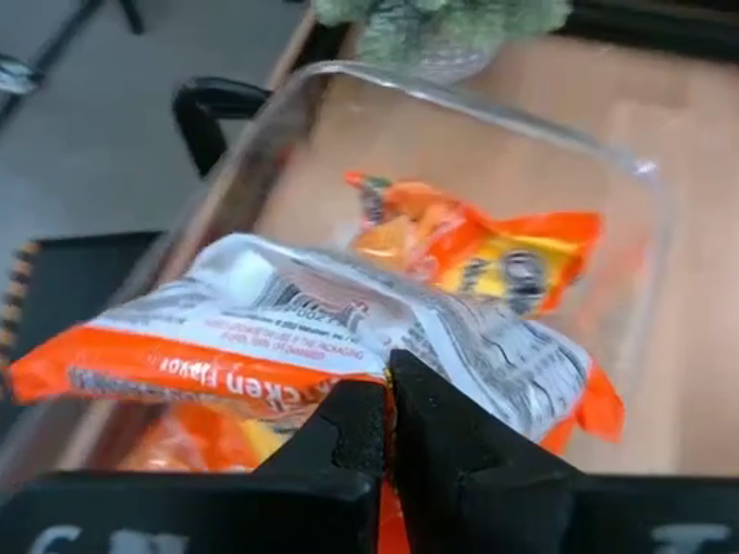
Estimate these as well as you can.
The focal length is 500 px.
Can you measure pixel x=578, y=226 to pixel x=57, y=50? Use centimeters.
Answer:
193.6 cm
distance camera pixel x=193, y=46
Use centimeters.
Answer:
161.5 cm
What is the direct line distance between pixel x=438, y=116 and pixel x=442, y=490? Use centimeters.
Answer:
31.2 cm
Length of the straight line joining pixel x=193, y=46 and pixel x=390, y=83? Use centimeters.
Answer:
152.9 cm
